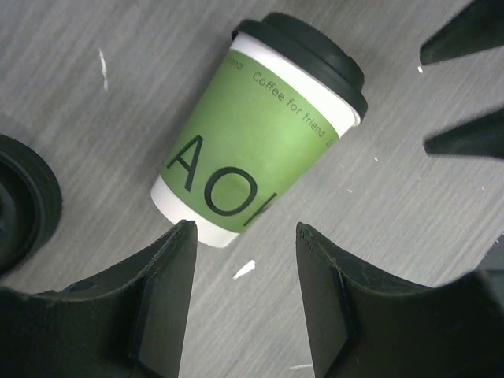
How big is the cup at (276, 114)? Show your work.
True size ~ 12.4 cm
Opposite edges: (210, 245), (319, 32)
Size in the image = sqrt((319 - 210)**2 + (245 - 32)**2) = 239 px
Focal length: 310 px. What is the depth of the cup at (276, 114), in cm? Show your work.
Distance = focal length * true size / size in the image = 310 * 12.4 / 239 = 16.1 cm
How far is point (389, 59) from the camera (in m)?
0.243
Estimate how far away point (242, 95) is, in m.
0.152
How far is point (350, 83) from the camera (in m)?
0.152
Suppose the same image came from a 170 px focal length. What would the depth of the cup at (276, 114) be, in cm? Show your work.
Distance = focal length * true size / size in the image = 170 * 12.4 / 239 = 8.8 cm
